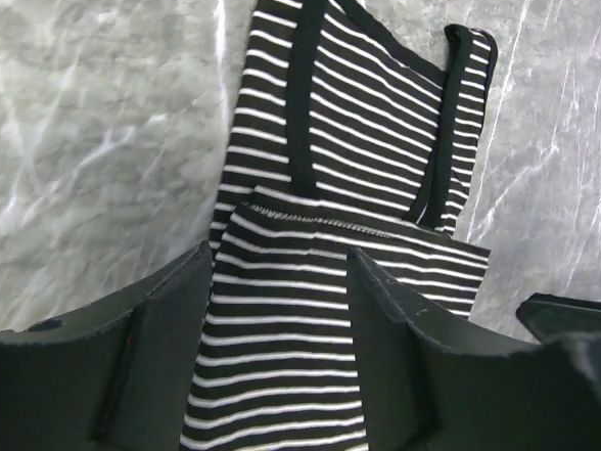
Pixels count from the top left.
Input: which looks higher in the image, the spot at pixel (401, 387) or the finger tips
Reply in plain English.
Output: The finger tips are higher in the image.
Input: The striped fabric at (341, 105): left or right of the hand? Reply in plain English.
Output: With respect to the fingers, the striped fabric is located on the right.
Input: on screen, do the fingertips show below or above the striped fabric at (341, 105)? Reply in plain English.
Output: The fingertips appear below the striped fabric at (341, 105) in the image.
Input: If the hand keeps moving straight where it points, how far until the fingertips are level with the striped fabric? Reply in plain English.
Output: Measured along the approach axis, the fingertips are short of the striped fabric by 4.7 inches.
